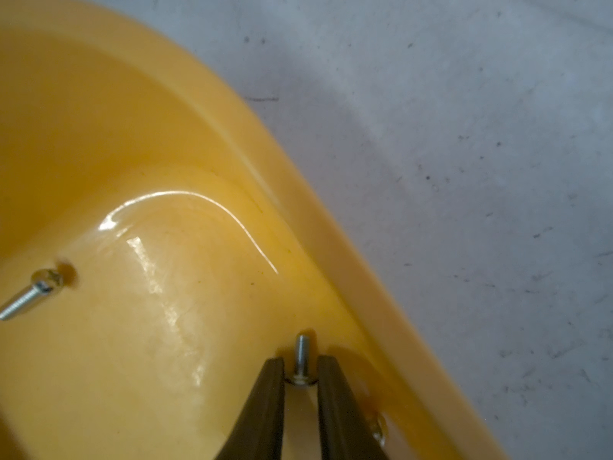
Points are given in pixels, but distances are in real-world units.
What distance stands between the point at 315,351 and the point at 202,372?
4.4 centimetres

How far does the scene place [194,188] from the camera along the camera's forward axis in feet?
0.313

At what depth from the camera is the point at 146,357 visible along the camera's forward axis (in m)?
0.097

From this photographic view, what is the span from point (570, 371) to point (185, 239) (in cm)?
16.6

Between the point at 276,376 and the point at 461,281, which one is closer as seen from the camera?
the point at 276,376

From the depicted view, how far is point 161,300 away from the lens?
0.317 feet

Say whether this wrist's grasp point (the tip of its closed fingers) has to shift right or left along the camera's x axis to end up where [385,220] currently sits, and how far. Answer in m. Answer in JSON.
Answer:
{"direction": "right", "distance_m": 0.035}

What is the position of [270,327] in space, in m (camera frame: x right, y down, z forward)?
(-0.014, 0.034, 0.097)

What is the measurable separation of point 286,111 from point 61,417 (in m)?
0.138

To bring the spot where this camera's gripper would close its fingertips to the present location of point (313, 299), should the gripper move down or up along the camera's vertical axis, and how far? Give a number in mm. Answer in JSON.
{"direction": "up", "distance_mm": 26}

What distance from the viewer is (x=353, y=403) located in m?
0.072

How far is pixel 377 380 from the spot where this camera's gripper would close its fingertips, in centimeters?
2.9

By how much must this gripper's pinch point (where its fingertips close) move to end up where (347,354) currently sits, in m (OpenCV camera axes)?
(0.017, -0.007, 0.000)

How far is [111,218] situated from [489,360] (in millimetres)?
158

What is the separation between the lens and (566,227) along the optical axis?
112 millimetres

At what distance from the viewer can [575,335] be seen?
0.112 m

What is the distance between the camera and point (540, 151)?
112 millimetres

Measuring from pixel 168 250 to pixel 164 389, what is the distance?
1.95 inches

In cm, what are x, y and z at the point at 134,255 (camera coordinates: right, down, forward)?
(-6.5, 0.9, 9.5)

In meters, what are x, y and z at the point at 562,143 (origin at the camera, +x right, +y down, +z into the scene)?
(0.109, -0.034, 0.112)

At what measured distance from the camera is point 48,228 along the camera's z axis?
88mm

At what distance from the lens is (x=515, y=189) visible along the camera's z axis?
0.111 metres

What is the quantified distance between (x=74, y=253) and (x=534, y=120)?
0.190 metres

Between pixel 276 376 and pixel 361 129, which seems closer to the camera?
pixel 276 376
